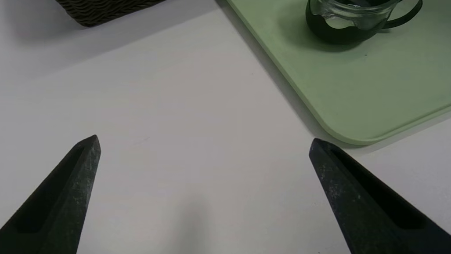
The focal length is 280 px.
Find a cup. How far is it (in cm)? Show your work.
Pixel: (348, 18)
Endpoints: (306, 19), (410, 19)
Span in pixels = 410 − 306 = 104 px
Actual span ≈ 9.5 cm
Depth = focal length × actual span ÷ span in pixels = 280 × 9.5 ÷ 104 = 25.6 cm
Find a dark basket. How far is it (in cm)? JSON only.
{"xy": [94, 9], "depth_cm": 31.9}
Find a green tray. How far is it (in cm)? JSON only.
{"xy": [375, 86], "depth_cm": 25.8}
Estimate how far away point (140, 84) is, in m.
0.295
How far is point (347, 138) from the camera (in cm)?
23.2
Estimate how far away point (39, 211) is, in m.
0.081
